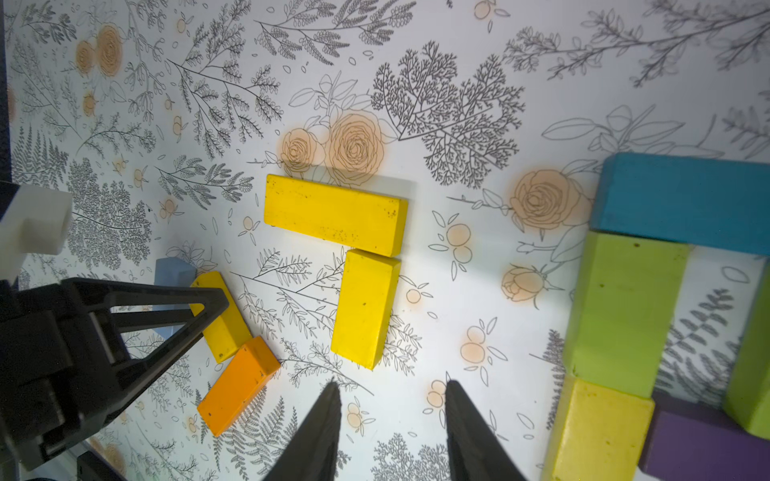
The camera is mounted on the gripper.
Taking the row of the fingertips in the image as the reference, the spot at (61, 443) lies below it.
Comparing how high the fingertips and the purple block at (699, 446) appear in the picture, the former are higher.
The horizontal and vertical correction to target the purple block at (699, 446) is 12.1 centimeters right and 2.6 centimeters down.
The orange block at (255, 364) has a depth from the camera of 19.0 centimeters.
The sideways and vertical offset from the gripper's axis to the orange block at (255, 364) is 9.5 centimeters left and 6.9 centimeters down.
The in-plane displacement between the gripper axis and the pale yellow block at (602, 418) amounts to 9.1 centimeters right and 2.7 centimeters down.
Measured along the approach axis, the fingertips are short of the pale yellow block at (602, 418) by 1.0 centimeters.
